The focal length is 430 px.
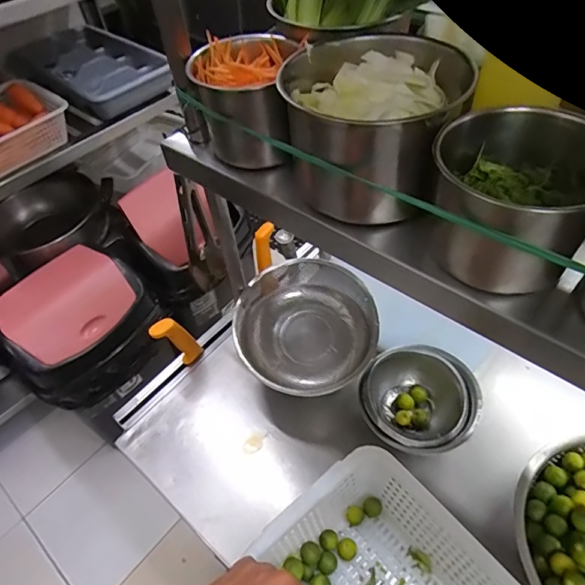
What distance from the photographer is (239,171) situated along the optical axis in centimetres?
46.8

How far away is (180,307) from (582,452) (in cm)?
113.9

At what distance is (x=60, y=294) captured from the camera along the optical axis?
1226 mm

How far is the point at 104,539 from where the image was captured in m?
1.394

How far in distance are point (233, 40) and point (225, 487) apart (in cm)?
58.6

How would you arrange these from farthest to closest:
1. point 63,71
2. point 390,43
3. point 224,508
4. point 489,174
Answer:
point 63,71, point 224,508, point 390,43, point 489,174

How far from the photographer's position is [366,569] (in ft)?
1.858

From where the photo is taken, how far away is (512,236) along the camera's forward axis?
0.294 meters

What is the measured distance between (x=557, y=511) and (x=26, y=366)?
1182 millimetres

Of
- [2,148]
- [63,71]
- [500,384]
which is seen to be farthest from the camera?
[63,71]

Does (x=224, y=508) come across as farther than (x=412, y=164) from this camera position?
Yes

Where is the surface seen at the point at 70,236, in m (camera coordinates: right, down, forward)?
(-0.670, -0.168, 1.315)

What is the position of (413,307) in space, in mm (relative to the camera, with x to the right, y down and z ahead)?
(217, 27, 782)

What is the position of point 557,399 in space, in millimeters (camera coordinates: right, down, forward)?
(431, 175, 704)

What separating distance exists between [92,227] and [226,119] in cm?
109.8

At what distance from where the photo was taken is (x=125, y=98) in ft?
4.050

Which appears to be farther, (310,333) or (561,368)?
(310,333)

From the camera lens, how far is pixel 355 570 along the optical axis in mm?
565

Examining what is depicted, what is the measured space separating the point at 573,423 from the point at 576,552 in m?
0.248

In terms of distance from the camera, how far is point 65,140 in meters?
1.184

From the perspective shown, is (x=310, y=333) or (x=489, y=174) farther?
(x=310, y=333)

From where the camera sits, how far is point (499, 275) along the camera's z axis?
329 millimetres

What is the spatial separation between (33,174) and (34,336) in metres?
0.424
